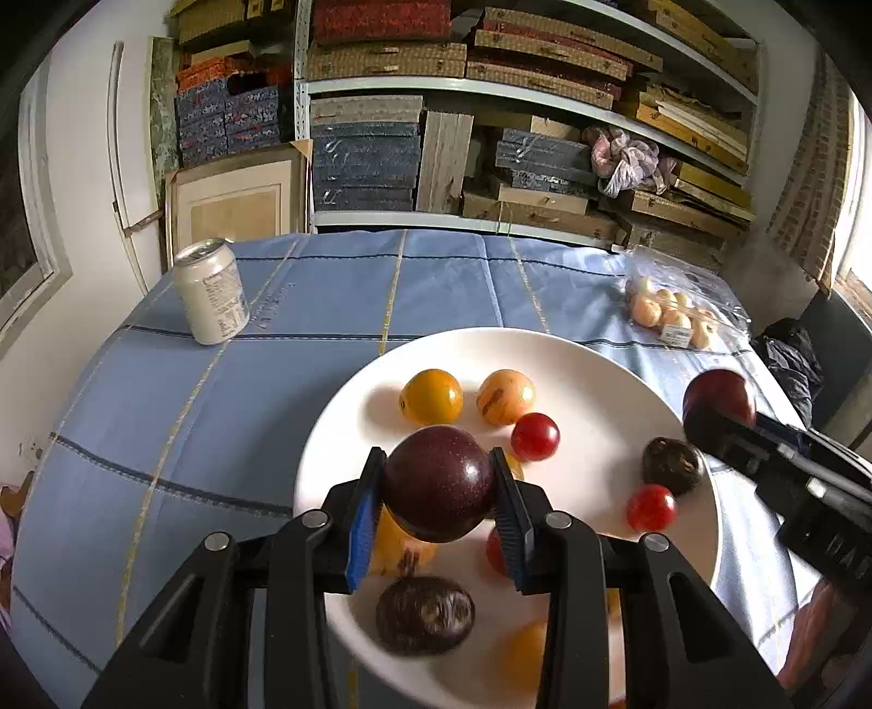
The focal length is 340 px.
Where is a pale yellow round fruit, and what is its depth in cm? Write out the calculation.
Position in the image: (507, 395)
Opposite edges: (481, 414), (528, 378)
Size in the image = sqrt((528 - 481)^2 + (414 - 378)^2) = 59 px
Physical size: about 3.9 cm
Depth = focal length * physical size / size in the image = 340 * 3.9 / 59 = 22.5 cm
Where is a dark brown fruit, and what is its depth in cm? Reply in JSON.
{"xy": [437, 488], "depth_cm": 9.0}
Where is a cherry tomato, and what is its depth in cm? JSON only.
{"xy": [652, 510], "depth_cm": 15.1}
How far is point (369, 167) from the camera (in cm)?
101.4
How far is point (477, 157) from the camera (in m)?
1.11
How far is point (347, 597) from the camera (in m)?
0.12
